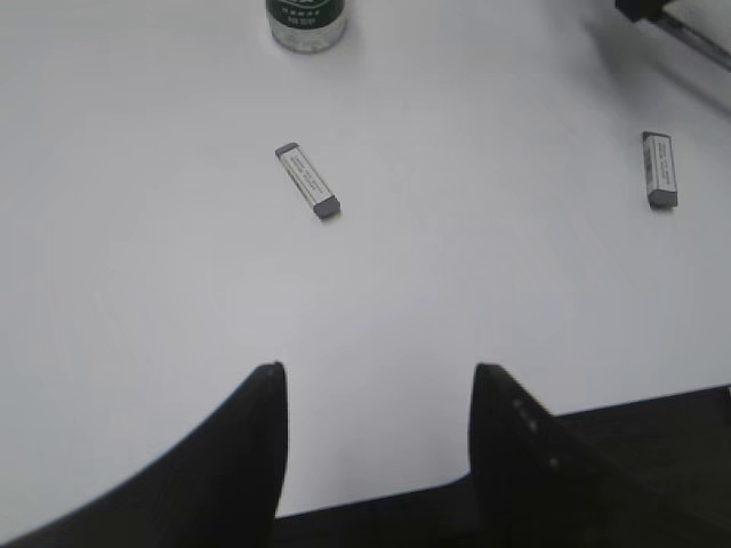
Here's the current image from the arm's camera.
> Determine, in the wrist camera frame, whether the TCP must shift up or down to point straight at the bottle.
That's a move up.
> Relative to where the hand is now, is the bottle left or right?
That's left.
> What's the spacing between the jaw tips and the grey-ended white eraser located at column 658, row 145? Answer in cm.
Estimated at 35.3 centimeters.
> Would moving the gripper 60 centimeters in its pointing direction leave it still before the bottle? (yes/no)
no
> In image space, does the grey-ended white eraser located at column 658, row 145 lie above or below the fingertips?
The grey-ended white eraser located at column 658, row 145 appears above the fingertips in the frame.
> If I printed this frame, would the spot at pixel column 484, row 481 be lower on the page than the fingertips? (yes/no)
Yes.
